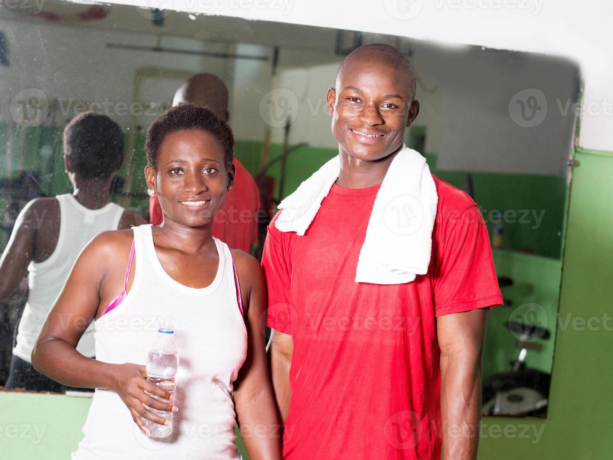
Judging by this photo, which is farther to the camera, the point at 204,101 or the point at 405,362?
the point at 204,101

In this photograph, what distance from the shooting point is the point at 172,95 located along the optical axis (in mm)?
2847

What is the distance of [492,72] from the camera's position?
311 centimetres

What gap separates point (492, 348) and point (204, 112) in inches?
81.4

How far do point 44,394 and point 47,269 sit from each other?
57cm

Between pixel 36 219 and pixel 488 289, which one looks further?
pixel 36 219

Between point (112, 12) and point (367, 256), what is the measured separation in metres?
1.85

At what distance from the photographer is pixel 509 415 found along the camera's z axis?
3.18 metres

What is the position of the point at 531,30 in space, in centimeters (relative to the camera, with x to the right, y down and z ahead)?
(115, -102, 314)

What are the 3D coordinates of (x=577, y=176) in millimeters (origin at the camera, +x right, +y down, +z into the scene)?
(1408, -279, 3199)

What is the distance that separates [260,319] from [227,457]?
1.30 ft

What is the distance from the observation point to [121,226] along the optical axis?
284cm

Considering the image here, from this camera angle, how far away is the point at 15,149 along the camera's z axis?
278 centimetres

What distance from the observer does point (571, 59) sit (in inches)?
125

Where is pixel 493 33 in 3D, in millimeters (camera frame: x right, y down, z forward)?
(944, -990, 3111)

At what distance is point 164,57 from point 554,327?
2357 mm

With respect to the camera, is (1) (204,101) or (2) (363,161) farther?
(1) (204,101)

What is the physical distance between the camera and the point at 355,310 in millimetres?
1721

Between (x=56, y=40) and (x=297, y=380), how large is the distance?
1.94 metres

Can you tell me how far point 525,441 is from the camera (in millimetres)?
3219

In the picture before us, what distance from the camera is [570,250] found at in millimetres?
3215
